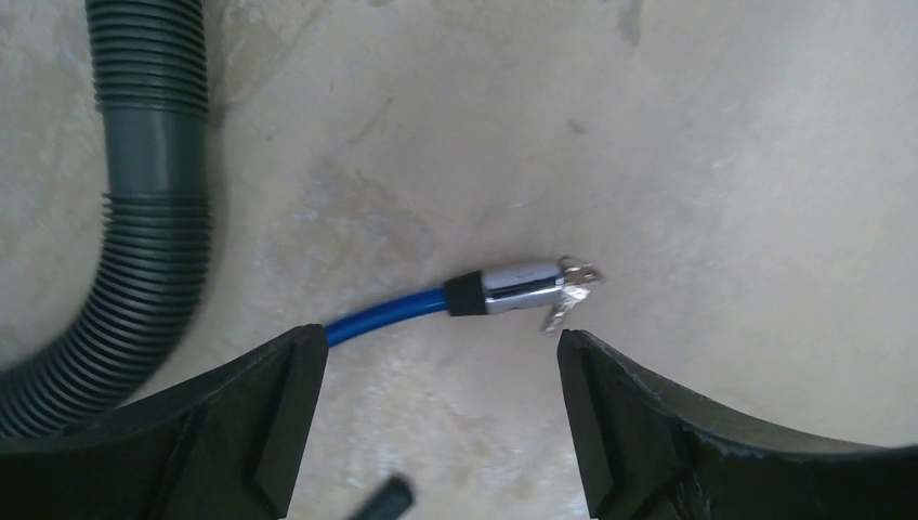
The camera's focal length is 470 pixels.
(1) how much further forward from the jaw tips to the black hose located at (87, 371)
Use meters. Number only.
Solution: 0.028
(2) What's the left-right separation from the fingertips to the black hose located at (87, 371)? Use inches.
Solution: left: 6.8
